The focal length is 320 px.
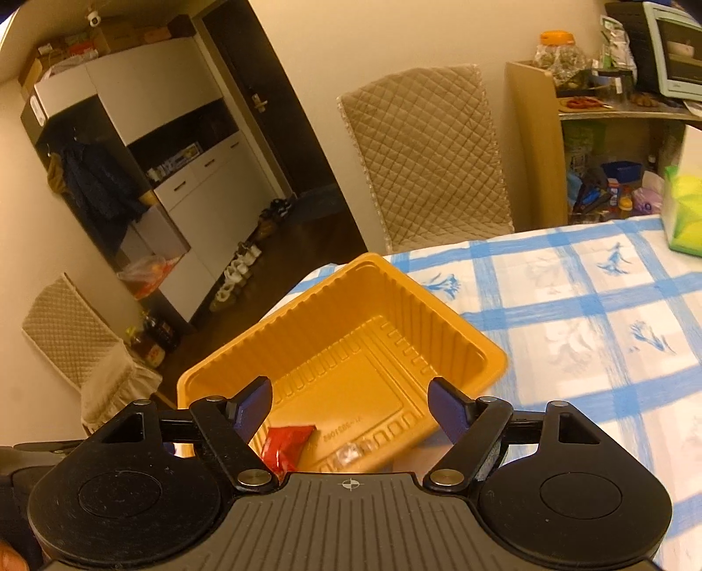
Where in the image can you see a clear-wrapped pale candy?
(351, 452)

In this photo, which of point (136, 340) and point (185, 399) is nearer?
point (185, 399)

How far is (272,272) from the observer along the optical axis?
7.244 ft

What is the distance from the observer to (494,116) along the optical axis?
91.3cm

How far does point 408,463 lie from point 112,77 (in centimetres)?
252.0

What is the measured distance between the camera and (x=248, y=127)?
8.345 feet

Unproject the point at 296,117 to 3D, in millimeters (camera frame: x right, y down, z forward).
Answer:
(-478, -1646, 2535)

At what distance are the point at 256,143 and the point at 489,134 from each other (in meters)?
2.44

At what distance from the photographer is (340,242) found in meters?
2.15

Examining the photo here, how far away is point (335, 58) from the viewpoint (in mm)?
893

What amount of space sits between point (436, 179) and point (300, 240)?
161.0 cm

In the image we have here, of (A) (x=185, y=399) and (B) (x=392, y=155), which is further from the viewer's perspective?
(B) (x=392, y=155)

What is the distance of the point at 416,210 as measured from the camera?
101.3 cm

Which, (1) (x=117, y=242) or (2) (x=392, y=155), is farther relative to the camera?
(1) (x=117, y=242)

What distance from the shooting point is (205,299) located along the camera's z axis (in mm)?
2117

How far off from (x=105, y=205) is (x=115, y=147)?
0.38 meters

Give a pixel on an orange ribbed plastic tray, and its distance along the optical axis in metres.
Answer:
(482,351), 0.224 metres

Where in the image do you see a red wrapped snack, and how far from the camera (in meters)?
(285, 443), 0.274 meters

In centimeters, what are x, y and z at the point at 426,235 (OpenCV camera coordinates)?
(25.2, -22.9, 106.1)

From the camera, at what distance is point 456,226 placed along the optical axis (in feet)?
3.33
